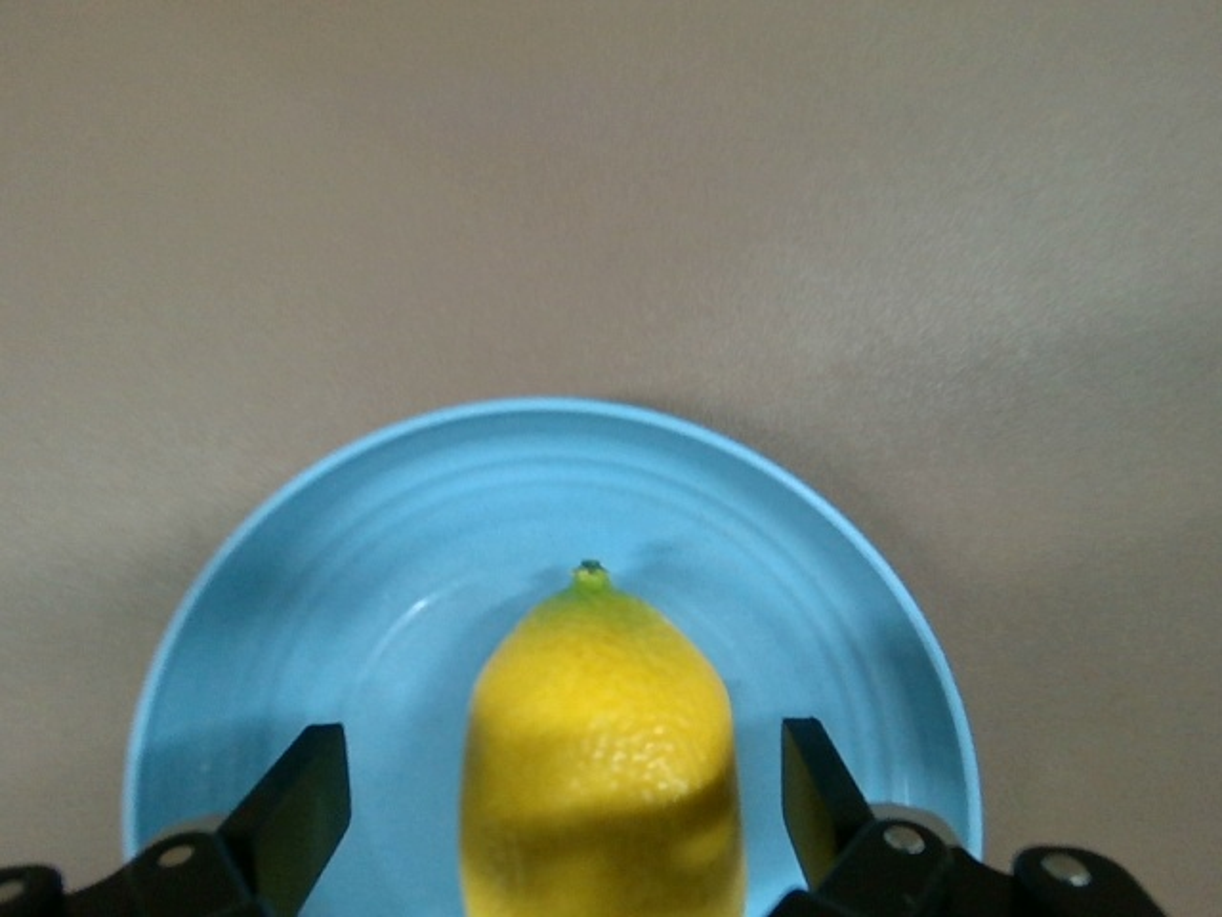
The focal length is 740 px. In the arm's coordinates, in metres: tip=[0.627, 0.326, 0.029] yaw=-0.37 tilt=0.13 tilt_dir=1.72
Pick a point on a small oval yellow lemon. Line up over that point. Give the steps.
Small oval yellow lemon: at (602, 755)
Where the gripper would land: (566, 730)
Gap right in the picture ≈ 0.010 m
Gap up in the picture ≈ 0.007 m (measured parallel to the ground, though from here the point appears below the landing spot)
Picture right, in the arm's axes = (cos(yaw), sin(yaw)) = (cos(-0.37), sin(-0.37)) = (0.932, -0.362)
Picture up, in the arm's axes = (-sin(yaw), cos(yaw)) = (0.362, 0.932)
Move = gap right × picture right + gap up × picture up = 0.010 × (0.932, -0.362) + 0.007 × (0.362, 0.932) = (0.012, 0.003) m
Target = tip + move = (0.627, 0.326) + (0.012, 0.003) = (0.639, 0.329) m
Distance to move = √(0.012² + 0.003²) = 0.012 m
Lined up to begin with (within 0.02 m)? 0.012 < 0.02, so yes
